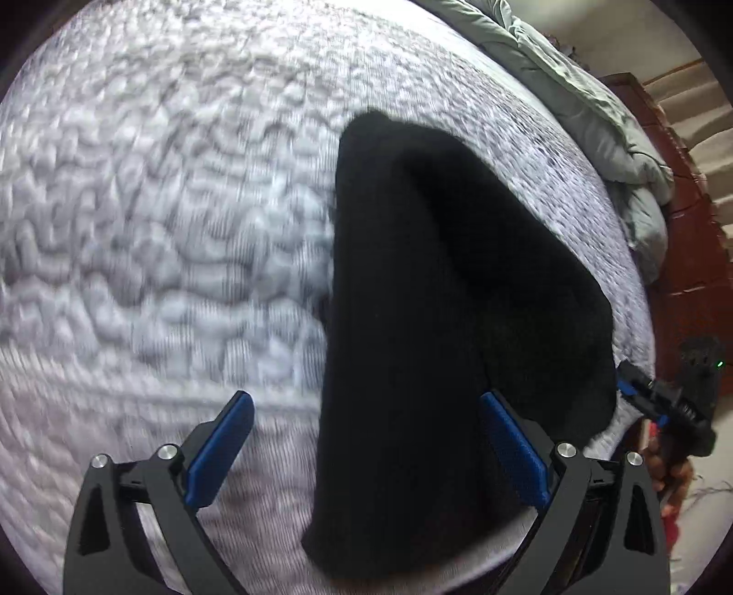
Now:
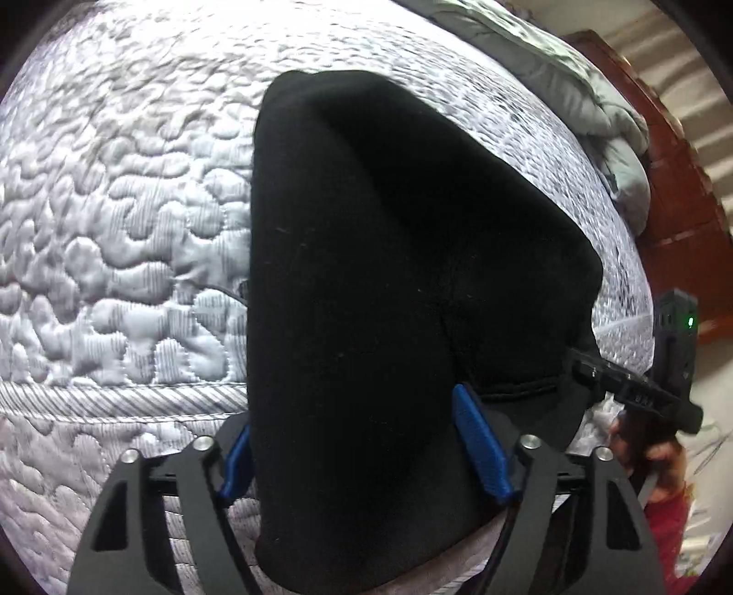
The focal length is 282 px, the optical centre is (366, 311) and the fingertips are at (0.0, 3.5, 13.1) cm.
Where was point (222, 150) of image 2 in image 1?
[303, 171]
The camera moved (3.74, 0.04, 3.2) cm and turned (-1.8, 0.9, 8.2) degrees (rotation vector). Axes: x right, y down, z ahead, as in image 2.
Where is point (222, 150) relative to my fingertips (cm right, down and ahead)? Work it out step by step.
Same point in image 1: (303, 171)
Lens distortion: too large to triangulate
Depth by eye: about 12.3 cm
Right of the camera: about -8.0 cm
Down from the camera: about -9.0 cm
From the fingertips = (right, down, depth) - fingertips = (-8.0, -9.0, 12.3) - (0.0, 3.5, 13.1) = (-8.0, -12.5, -0.8) cm
Between the fingers? no
